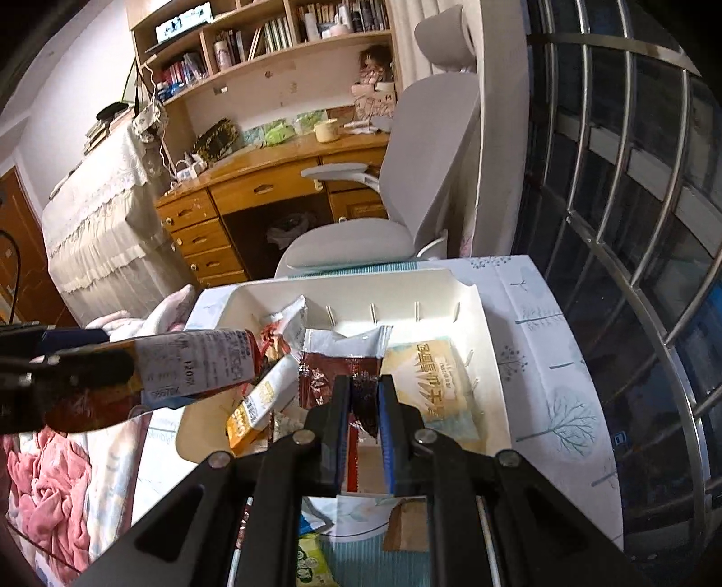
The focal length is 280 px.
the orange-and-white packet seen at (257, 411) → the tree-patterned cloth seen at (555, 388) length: 34.7 centimeters
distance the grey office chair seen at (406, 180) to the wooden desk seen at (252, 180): 63.7 centimeters
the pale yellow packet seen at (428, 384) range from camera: 26.8 centimeters
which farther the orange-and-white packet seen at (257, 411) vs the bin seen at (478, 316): the bin
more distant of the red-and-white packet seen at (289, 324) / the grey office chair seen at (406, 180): the grey office chair
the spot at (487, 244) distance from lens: 53.7 centimeters
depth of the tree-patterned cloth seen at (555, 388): 27.8 centimeters
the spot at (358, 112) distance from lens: 104.8 centimeters
